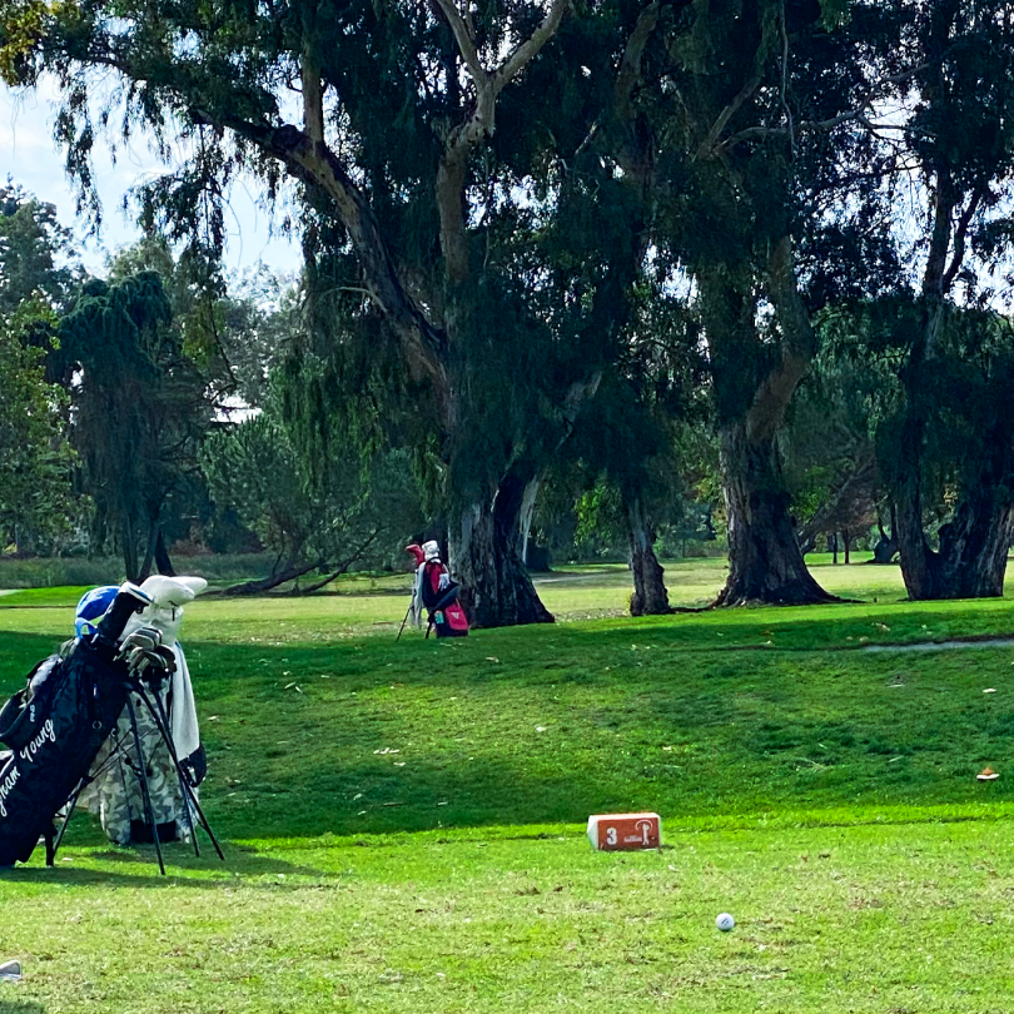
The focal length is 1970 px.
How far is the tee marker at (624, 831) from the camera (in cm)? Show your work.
Edges: (586, 833), (660, 830)
Actual span across the line of sight ≈ 37.5 cm
Span in pixels = √((660 - 586)² + (833 - 830)²) = 74 px
Distance from the camera = focal length × actual span / span in pixels = 1970 × 37.5 / 74 = 998.3 cm
